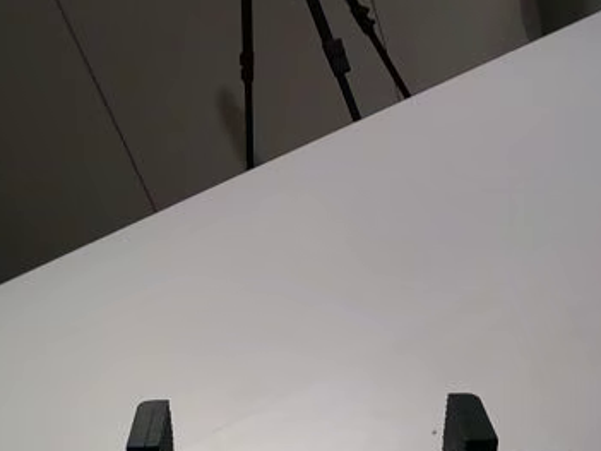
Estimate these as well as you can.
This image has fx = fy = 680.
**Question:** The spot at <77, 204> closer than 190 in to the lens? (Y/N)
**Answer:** Y

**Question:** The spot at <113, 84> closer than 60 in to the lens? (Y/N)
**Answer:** N

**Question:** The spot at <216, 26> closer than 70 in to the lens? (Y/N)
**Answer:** N

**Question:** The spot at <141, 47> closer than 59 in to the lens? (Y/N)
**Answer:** N

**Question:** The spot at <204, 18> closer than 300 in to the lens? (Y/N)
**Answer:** Y

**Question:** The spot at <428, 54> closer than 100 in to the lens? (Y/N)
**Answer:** N

